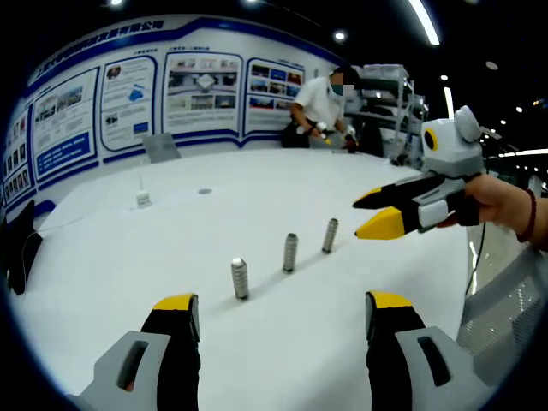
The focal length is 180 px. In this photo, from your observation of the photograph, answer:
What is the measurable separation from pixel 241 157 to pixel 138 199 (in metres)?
0.646

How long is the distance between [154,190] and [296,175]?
49.5 centimetres

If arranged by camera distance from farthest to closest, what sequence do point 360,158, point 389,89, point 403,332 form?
point 389,89 → point 360,158 → point 403,332

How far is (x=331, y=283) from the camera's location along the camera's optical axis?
21.8 cm

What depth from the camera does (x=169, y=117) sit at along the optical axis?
1.549 m

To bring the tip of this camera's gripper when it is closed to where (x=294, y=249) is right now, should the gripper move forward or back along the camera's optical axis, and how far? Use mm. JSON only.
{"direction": "forward", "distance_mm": 101}

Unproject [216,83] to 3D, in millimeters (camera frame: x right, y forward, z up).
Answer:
(-731, 1658, 1485)

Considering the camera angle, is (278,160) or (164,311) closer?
(164,311)

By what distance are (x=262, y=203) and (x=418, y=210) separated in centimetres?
33.4

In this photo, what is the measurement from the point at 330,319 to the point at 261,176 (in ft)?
1.681

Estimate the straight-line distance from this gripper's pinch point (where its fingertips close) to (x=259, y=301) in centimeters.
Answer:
9.1

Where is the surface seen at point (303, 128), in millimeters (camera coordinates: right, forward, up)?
(217, 1460, 707)

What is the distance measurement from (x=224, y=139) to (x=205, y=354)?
2305 millimetres

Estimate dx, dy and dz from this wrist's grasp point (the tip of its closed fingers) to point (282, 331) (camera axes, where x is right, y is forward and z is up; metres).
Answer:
(0.001, 0.040, -0.066)

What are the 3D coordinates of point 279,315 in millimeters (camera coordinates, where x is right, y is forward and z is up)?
(1, 174, -115)

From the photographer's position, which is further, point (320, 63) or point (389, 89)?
point (320, 63)

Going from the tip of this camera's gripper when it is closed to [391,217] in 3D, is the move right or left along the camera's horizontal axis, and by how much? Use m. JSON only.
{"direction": "right", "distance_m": 0.102}

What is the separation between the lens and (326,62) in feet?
7.554

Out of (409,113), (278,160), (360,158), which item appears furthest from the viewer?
(409,113)

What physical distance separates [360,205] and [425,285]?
6.84 inches

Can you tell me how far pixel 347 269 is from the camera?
9.55 inches

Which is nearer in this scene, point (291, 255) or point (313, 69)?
point (291, 255)

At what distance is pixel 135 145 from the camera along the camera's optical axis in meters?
1.445

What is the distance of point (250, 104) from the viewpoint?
2039 mm

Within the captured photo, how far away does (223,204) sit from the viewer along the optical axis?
405 mm

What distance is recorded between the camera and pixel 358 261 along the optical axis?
0.257 m

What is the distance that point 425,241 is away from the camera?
30.5cm
